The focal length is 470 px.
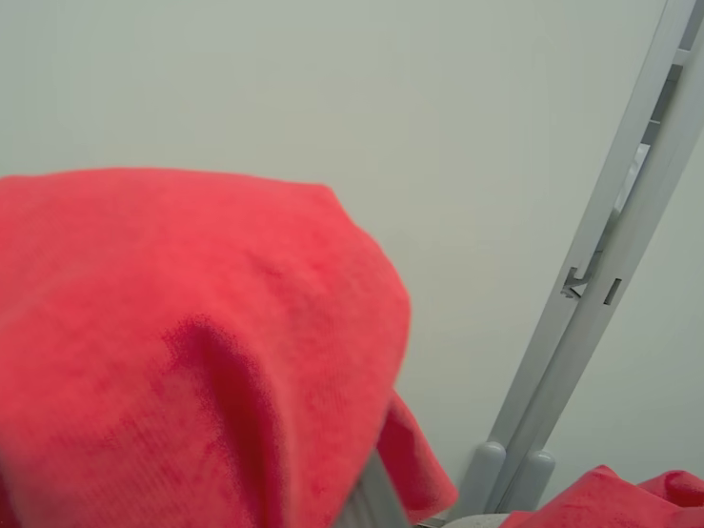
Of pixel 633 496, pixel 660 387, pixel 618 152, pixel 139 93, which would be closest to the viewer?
pixel 633 496

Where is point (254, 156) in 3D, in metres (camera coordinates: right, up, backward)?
(-0.117, 0.130, -0.556)

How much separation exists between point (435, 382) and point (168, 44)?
1.785ft

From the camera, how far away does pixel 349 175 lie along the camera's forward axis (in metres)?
0.57

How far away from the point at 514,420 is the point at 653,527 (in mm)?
391

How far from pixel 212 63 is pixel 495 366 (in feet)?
1.71

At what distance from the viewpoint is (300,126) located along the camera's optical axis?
21.59 inches

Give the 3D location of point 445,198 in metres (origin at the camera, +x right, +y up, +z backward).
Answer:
(0.108, 0.077, -0.587)

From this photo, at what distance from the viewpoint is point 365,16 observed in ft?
1.69

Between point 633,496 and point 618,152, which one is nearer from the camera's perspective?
point 633,496

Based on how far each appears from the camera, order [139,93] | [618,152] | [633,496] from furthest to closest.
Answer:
[618,152] → [139,93] → [633,496]

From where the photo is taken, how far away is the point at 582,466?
27.91 inches

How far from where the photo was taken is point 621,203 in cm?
60.8

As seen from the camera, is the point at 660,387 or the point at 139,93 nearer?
the point at 139,93

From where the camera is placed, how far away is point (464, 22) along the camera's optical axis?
527 mm

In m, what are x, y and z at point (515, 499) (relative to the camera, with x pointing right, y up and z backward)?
(0.229, -0.335, -0.706)

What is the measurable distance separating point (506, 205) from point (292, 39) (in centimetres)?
31.2

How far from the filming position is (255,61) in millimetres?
521

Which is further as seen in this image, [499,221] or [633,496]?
[499,221]

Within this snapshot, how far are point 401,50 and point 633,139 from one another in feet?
0.91

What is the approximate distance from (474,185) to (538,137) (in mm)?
83

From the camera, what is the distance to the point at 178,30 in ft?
1.65

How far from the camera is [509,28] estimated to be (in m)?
0.53
